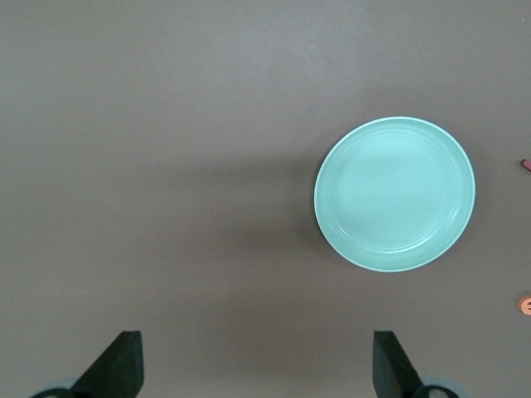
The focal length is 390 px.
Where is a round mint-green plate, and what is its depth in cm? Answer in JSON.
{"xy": [396, 186], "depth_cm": 49.6}
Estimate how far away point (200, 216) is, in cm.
51.8
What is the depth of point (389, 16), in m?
0.455
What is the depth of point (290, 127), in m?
0.488
